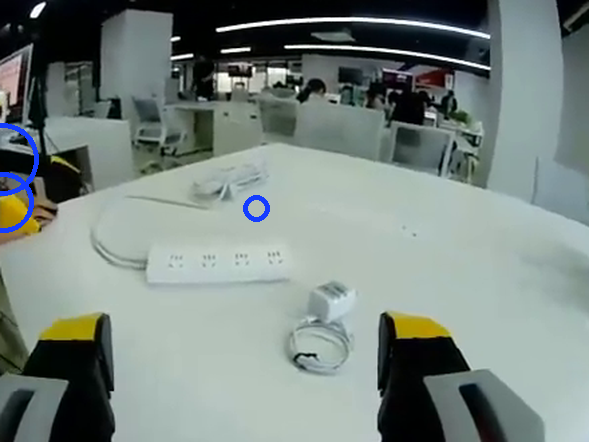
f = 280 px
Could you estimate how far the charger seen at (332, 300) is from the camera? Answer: The distance from the camera to the charger seen at (332, 300) is 30.2 cm.
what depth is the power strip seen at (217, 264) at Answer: The depth at the power strip seen at (217, 264) is 36.3 cm.
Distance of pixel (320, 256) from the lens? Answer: Seen from the camera, pixel (320, 256) lies at a depth of 44.9 cm.
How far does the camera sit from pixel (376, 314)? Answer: Pixel (376, 314) appears at a camera distance of 33.5 cm.
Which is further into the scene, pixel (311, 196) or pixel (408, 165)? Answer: Between pixel (311, 196) and pixel (408, 165), the greater distance from the camera belongs to pixel (408, 165).
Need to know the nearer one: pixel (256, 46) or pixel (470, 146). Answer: Between pixel (256, 46) and pixel (470, 146), the one that comes first in depth is pixel (470, 146).
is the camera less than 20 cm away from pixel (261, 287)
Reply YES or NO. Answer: NO
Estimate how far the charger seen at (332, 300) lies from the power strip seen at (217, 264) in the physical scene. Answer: In the real scene, the power strip seen at (217, 264) and the charger seen at (332, 300) are separated by 15.9 cm, point to point.
